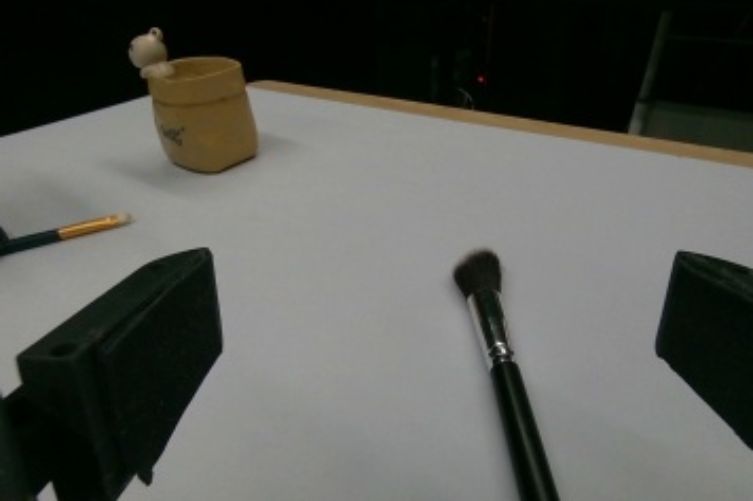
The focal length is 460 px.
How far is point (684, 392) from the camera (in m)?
0.177
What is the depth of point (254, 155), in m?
0.404
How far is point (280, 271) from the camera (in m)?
0.257
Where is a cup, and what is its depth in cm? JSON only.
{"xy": [201, 110], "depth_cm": 35.1}
